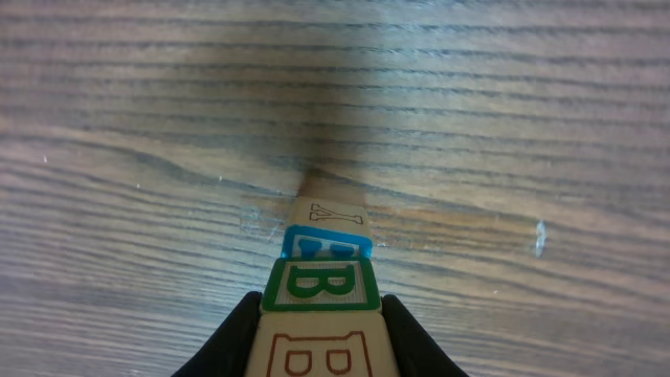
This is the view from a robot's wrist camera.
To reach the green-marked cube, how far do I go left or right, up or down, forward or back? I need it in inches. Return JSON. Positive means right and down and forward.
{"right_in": -0.2, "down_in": -0.4, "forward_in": 0.0}
